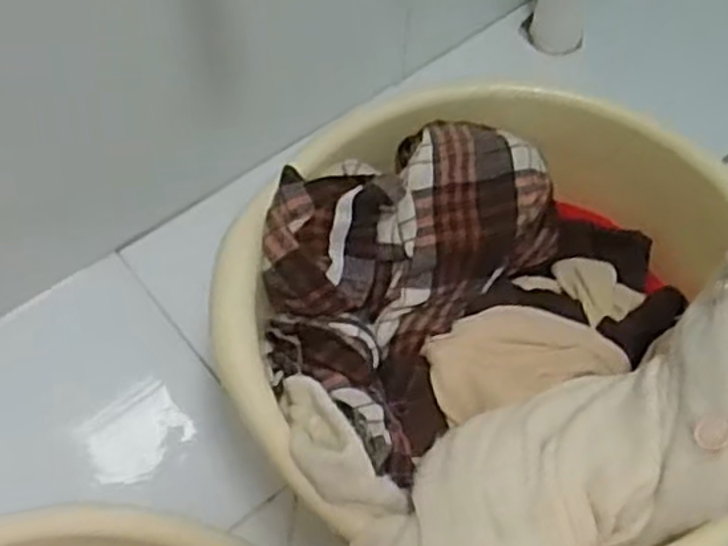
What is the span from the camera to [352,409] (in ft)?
1.509

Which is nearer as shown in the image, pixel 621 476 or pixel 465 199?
pixel 621 476

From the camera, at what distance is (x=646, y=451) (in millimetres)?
433

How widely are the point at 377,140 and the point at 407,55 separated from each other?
0.831 feet

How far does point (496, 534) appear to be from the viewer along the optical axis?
15.78 inches

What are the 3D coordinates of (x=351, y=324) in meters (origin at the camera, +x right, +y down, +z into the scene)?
(-0.007, 0.031, 0.494)

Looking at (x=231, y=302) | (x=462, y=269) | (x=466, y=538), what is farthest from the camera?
(x=462, y=269)

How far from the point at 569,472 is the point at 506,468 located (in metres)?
0.033

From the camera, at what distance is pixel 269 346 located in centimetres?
50.1

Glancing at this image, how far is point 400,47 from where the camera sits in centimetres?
77.2

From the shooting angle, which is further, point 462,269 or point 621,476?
point 462,269

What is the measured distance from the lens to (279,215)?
493mm

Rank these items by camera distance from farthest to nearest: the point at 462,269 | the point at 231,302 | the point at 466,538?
the point at 462,269 > the point at 231,302 > the point at 466,538

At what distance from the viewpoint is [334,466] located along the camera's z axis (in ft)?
1.312

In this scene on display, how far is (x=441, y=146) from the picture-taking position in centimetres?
52.6

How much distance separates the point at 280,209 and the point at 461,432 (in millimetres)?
165

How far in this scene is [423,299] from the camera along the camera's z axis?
51.1 centimetres

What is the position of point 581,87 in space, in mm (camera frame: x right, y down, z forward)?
(220, -188, 862)

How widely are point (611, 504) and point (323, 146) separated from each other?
0.271 meters

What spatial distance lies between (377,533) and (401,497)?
0.030 m

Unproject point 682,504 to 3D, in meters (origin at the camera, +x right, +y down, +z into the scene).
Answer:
(0.163, 0.118, 0.426)

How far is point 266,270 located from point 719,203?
28.7 cm
